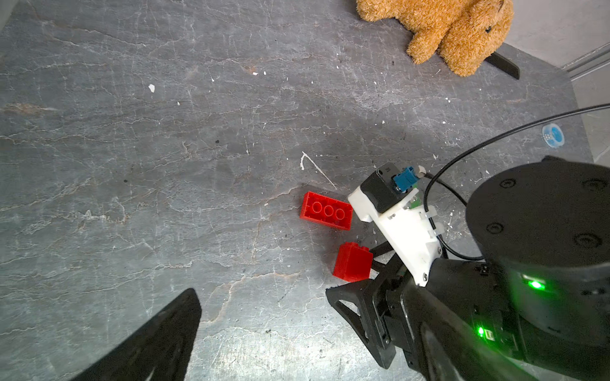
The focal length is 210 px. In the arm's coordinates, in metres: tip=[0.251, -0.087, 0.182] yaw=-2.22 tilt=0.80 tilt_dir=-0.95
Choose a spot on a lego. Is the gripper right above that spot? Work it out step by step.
Lego: pixel (325, 210)
Spot straight below the gripper: (262, 269)
Offset right in the image ~ 0.074 m
Offset up in the image ~ 0.066 m
Image right, in the arm's axes = (cos(yaw), sin(yaw)) = (cos(-2.22), sin(-2.22)) = (-0.605, -0.797)
Image up, in the arm's axes = (-sin(yaw), cos(yaw)) = (0.797, -0.605)
Move = offset right * image right + offset up * image up = 0.074 * (-0.605, -0.797) + 0.066 * (0.797, -0.605) = (0.008, -0.099) m
New position = tip + move = (0.251, -0.087) + (0.008, -0.099) = (0.259, -0.186) m
Length of the move = sqrt(0.008**2 + (-0.099)**2) = 0.099 m
Lined up (within 0.02 m)? 0.099 >= 0.02, so no
